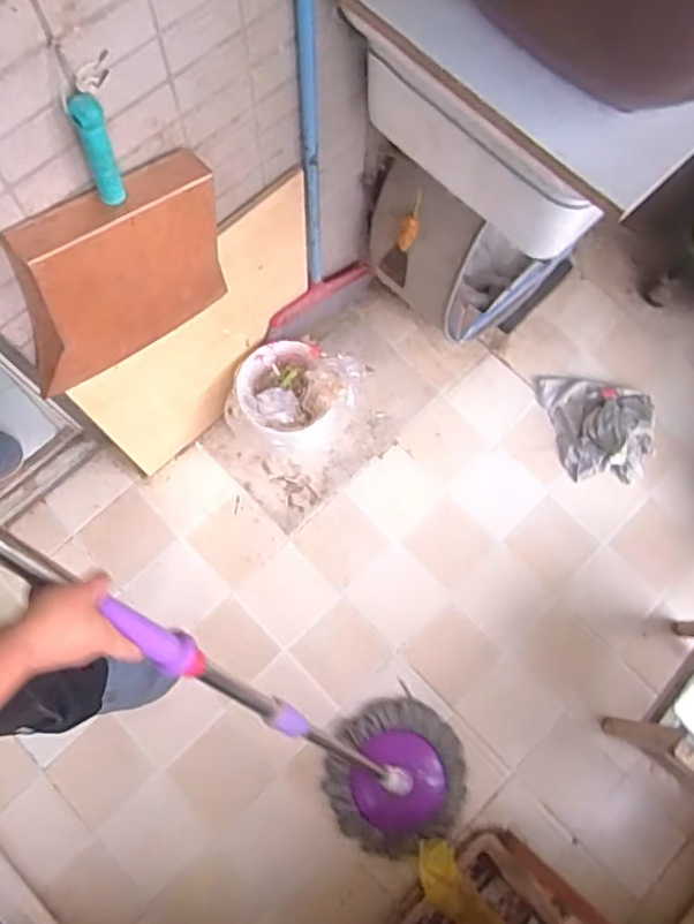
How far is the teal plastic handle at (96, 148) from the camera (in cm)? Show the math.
Opposite edges: (76, 91), (119, 205)
True size ≈ 11.8 cm
Size in pixels = sqrt((119 - 76)^2 + (205 - 91)^2) = 122 px
Focal length ≈ 650 px
Distance = focal length * true size / size in pixels = 650 * 11.8 / 122 = 62.9 cm
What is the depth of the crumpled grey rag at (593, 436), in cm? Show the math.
Opposite edges: (539, 406), (653, 406)
True size ≈ 23.5 cm
Size in pixels = 653 - 539 = 114 px
Distance = focal length * true size / size in pixels = 650 * 23.5 / 114 = 134.0 cm
